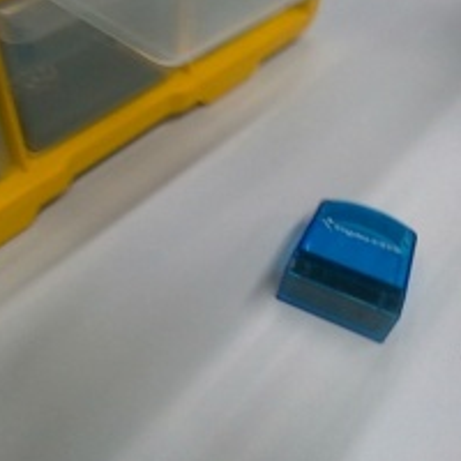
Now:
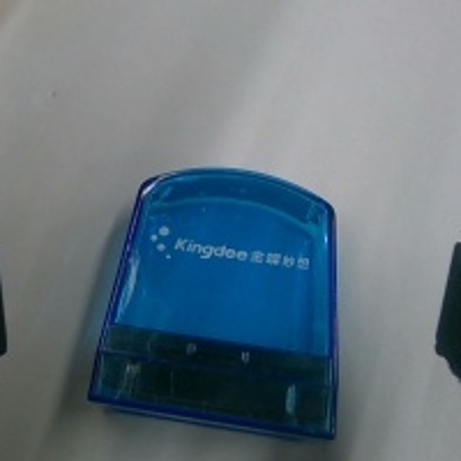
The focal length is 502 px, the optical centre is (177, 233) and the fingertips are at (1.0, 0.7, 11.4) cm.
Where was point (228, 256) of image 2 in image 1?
[360, 238]
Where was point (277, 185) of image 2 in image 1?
[391, 220]
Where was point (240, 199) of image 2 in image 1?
[369, 226]
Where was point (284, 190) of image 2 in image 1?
[394, 223]
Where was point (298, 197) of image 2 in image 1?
[401, 224]
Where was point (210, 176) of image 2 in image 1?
[356, 209]
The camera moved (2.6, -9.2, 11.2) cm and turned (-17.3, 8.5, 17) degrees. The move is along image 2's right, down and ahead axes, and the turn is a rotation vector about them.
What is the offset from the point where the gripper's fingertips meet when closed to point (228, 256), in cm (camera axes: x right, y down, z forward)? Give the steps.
Same point in image 1: (360, 238)
Lens distortion: small
Corrected for the turn = (360, 238) rotated by (17.3, -8.5, -17) degrees = (259, 42)
Disparity in y = 42 - 256 = -214 px
Pixels from centre = 42 - 233 = -191 px
Depth = (focal length · move down - pixels from centre · move ahead) / disparity = (502 · (-9.2) - (-191) · 11.2) / (-214) = (-4618.4 - (-2139.2)) / (-214) = -2479.2 / (-214) = 11.6 cm
Right of the camera = (x - centre x) · depth / focal length = (228 - 177) · 11.6 / 502 = 1.2 cm
Down from the camera = (y - centre y) · depth / focal length = (256 - 233) · 11.6 / 502 = 0.5 cm
From the fingertips = (right, down, depth) - fingertips = (1.2, 0.5, 11.6) - (1.0, 0.7, 11.4) = (0.2, -0.2, 0.2) cm
Would closing now pinch that exact spot? yes
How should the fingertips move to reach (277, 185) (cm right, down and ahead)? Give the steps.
Same point in image 1: (391, 220)
Lens distortion: small
Corrected for the turn = (391, 220) rotated by (17.3, -8.5, -17) degrees = (284, 15)
Disparity in y = 15 - 185 = -170 px
Pixels from centre = 15 - 233 = -218 px
Depth = (focal length · move down - pixels from centre · move ahead) / disparity = (502 · (-9.2) - (-218) · 11.2) / (-170) = (-4618.4 - (-2441.6)) / (-170) = -2176.8 / (-170) = 12.8 cm
Right of the camera = (x - centre x) · depth / focal length = (277 - 177) · 12.8 / 502 = 2.5 cm
Down from the camera = (y - centre y) · depth / focal length = (185 - 233) · 12.8 / 502 = -1.2 cm
From the fingertips = (right, down, depth) - fingertips = (2.5, -1.2, 12.8) - (1.0, 0.7, 11.4) = (1.5, -1.9, 1.4) cm
Would closing now pinch that exact spot? no
